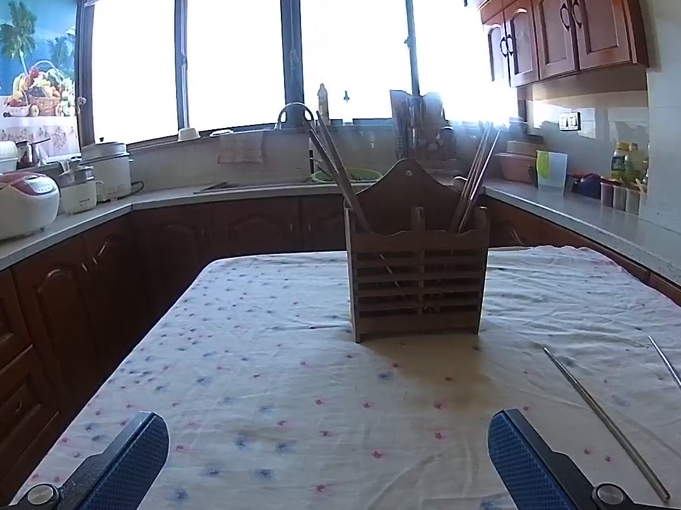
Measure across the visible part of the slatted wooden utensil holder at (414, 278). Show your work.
True span ≈ 18.9 cm
Edges: (413, 161), (423, 332)
Apparent span = √((423 − 413)² + (332 − 161)²) = 171 px
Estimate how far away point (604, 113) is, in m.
1.152
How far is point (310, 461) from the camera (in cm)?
24.9
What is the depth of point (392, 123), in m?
1.815
